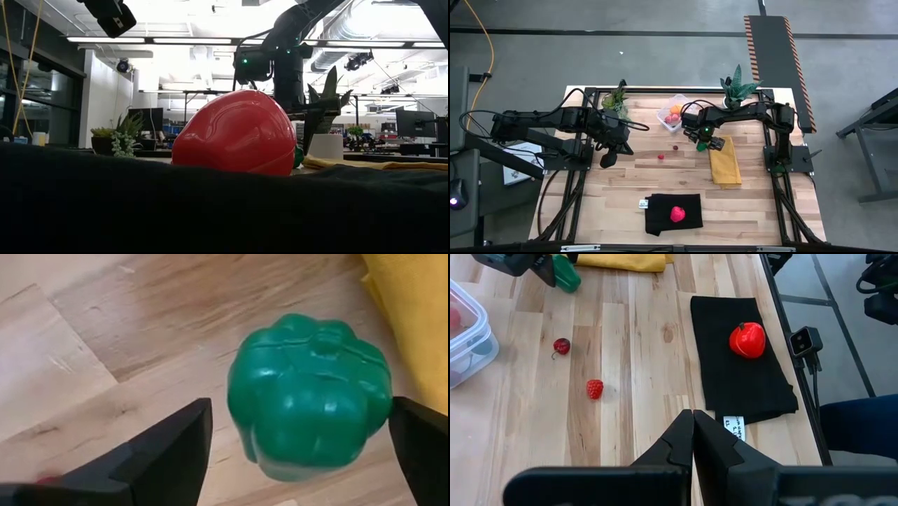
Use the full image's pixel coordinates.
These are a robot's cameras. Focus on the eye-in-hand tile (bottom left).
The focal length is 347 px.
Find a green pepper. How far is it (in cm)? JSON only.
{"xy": [310, 391], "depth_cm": 8.4}
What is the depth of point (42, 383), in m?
0.130
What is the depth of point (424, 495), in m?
0.087
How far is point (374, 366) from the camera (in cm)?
9.4
